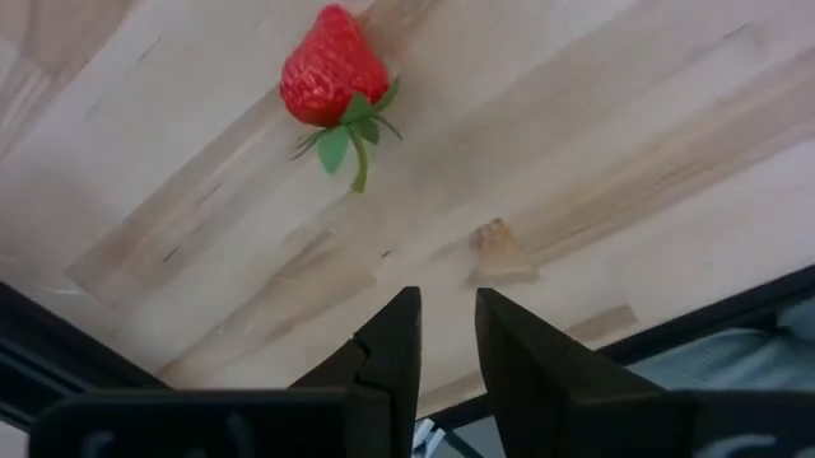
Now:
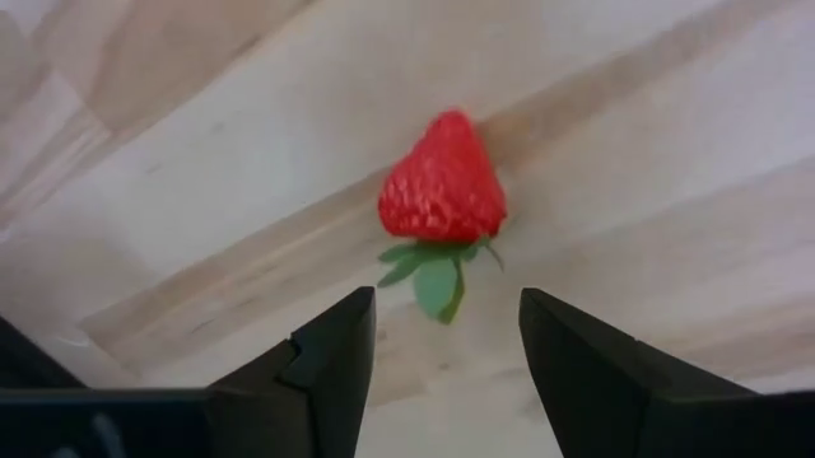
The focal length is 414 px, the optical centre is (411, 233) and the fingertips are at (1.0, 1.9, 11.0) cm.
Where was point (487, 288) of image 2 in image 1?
[403, 168]
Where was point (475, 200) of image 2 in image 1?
[352, 70]
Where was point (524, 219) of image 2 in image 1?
[417, 101]
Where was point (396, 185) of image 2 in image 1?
[289, 70]
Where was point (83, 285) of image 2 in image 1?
[60, 233]
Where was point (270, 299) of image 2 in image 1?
[223, 217]
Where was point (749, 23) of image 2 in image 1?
out of view
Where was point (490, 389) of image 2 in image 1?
[432, 269]
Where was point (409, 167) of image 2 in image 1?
[298, 54]
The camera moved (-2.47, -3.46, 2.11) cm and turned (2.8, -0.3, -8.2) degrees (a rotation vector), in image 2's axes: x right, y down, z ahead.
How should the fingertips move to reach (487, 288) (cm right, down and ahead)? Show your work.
Same point in image 1: (403, 168)
Lens distortion: small
With the camera's turn undone = (403, 168) rotated by (-2.8, 0.3, 8.2) degrees = (413, 188)
Disparity in y = 188 - 288 = -100 px
Pixels from centre = 188 - 233 = -45 px
Depth = (focal length * move down - pixels from centre * move ahead) / disparity = (414 * (-3.46) - (-45) * 2.11) / (-100) = (-1432.44 - (-94.95)) / (-100) = -1337.49 / (-100) = 13.4 cm
Right of the camera = (x - centre x) * depth / focal length = (487 - 411) * 13.4 / 414 = 2.5 cm
Down from the camera = (y - centre y) * depth / focal length = (288 - 233) * 13.4 / 414 = 1.8 cm
From the fingertips = (right, down, depth) - fingertips = (2.5, 1.8, 13.4) - (1.0, 1.9, 11.0) = (1.5, -0.1, 2.4) cm
Is that point where the fingertips would close? no
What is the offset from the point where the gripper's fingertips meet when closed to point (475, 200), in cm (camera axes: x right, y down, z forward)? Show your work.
Same point in image 1: (352, 70)
Lens distortion: small
With the camera's turn undone = (352, 70) rotated by (-2.8, 0.3, 8.2) degrees = (377, 87)
Disparity in y = 87 - 200 = -113 px
Pixels from centre = 87 - 233 = -146 px
Depth = (focal length * move down - pixels from centre * move ahead) / disparity = (414 * (-3.46) - (-146) * 2.11) / (-113) = (-1432.44 - (-308.06)) / (-113) = -1124.38 / (-113) = 10.0 cm
Right of the camera = (x - centre x) * depth / focal length = (475 - 411) * 10.0 / 414 = 1.5 cm
Down from the camera = (y - centre y) * depth / focal length = (200 - 233) * 10.0 / 414 = -0.8 cm
From the fingertips = (right, down, depth) - fingertips = (1.5, -0.8, 10.0) - (1.0, 1.9, 11.0) = (0.5, -2.7, -1.0) cm
Is that point where the fingertips would close? no
